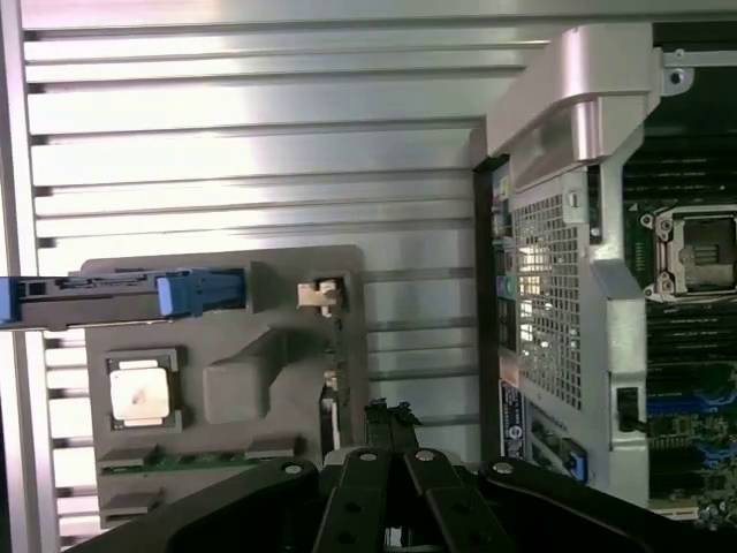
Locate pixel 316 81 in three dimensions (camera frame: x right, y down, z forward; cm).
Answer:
(-4.0, -15.8, 35.5)

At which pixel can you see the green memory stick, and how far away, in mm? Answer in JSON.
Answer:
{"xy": [172, 457], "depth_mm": 345}

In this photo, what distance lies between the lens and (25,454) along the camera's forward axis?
0.358 meters

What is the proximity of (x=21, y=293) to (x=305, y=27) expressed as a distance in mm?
277

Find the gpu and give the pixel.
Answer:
[332,370]

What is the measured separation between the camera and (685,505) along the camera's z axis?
347 mm

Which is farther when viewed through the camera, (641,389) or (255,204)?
(255,204)

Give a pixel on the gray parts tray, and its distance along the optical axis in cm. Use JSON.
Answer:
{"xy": [249, 375], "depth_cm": 21.4}

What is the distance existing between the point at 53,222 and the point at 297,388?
0.766ft

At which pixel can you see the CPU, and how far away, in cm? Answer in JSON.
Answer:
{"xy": [138, 388], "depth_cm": 33.5}

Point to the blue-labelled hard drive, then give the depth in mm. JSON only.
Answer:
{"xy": [127, 297], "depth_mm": 202}

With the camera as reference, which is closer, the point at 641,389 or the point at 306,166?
the point at 641,389

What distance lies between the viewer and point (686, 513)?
0.345 metres

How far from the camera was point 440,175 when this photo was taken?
0.360 m

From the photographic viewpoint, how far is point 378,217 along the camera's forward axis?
36.0 cm

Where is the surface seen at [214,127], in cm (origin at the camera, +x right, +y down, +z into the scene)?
(-12.0, -12.2, 35.5)

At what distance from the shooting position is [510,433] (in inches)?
13.86

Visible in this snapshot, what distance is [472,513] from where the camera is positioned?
0.267 feet

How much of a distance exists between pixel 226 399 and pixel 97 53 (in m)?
0.309

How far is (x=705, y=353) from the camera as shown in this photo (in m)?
0.350

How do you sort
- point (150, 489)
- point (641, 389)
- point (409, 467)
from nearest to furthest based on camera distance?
point (409, 467) < point (641, 389) < point (150, 489)

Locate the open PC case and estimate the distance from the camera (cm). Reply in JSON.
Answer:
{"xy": [564, 230], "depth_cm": 23.6}

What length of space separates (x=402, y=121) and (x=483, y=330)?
175mm
